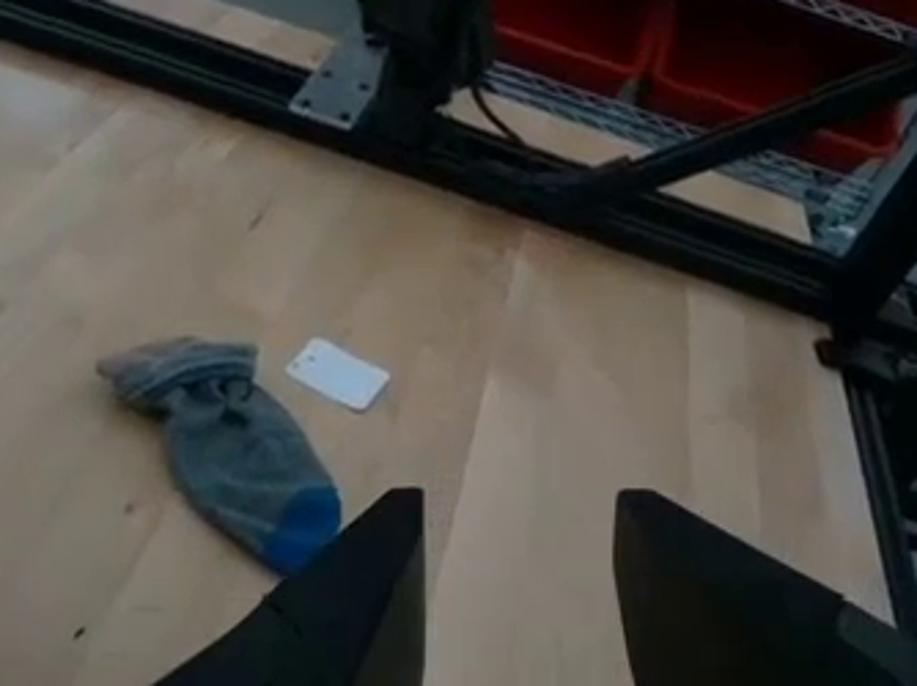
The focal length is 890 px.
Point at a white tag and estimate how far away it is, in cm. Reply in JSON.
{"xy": [347, 380], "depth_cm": 49.5}
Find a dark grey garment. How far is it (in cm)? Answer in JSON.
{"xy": [245, 465], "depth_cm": 41.8}
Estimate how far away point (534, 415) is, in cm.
51.5
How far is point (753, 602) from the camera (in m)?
0.074
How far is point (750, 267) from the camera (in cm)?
66.7
